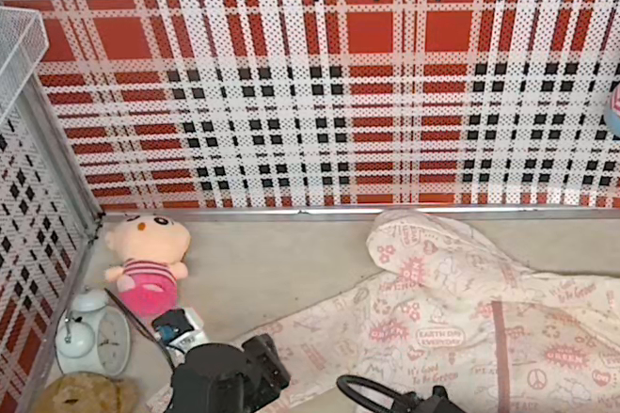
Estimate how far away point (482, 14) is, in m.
0.996
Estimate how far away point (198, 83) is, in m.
1.075
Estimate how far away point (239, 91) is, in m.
1.095
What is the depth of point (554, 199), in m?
1.273
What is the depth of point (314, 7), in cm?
97.9
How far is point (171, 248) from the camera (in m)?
1.105
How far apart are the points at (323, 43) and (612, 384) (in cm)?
65.5
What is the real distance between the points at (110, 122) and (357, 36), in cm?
43.7
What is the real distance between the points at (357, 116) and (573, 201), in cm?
43.2
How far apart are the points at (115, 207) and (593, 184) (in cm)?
87.8
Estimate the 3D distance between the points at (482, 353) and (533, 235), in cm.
30.3
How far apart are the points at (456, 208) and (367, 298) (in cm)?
30.8
